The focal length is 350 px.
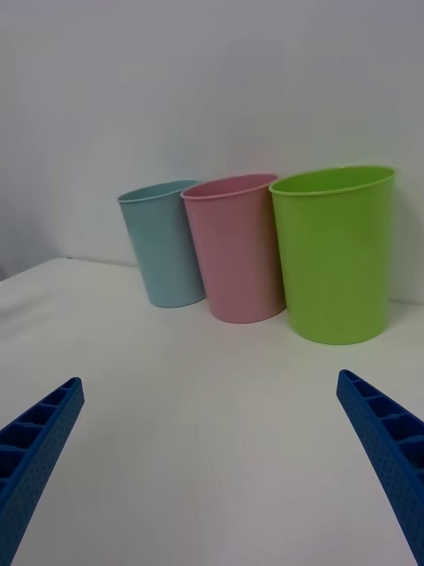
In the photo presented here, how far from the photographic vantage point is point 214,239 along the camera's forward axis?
0.520m

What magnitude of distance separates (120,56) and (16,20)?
29.3 centimetres

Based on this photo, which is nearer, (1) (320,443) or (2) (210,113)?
(1) (320,443)

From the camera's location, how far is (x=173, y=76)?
583 mm

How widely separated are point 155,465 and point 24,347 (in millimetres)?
413

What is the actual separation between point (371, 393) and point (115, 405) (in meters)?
0.401

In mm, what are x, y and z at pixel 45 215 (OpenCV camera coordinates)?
(-503, -217, 1067)

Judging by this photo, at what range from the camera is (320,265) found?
1.437ft

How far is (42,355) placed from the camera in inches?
24.11

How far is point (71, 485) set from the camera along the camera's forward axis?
0.371 m

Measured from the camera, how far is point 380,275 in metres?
0.444

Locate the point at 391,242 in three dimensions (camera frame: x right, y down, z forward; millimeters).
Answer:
(249, -58, 469)

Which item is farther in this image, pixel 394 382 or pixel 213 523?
pixel 394 382

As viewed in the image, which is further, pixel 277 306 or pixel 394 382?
pixel 277 306

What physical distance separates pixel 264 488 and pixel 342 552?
3.11 inches

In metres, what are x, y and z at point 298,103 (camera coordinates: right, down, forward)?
(0.127, -0.257, 0.488)

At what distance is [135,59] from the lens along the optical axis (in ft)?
1.983

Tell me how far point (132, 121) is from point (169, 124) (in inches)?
3.81

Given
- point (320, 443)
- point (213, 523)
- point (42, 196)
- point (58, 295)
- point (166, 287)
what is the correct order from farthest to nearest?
point (42, 196), point (58, 295), point (166, 287), point (320, 443), point (213, 523)

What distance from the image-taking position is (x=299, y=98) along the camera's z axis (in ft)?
1.585

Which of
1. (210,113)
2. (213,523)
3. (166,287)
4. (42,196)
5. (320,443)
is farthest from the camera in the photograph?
(42,196)

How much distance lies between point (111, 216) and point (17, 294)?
330mm

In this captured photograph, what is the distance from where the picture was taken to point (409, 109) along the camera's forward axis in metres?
0.411
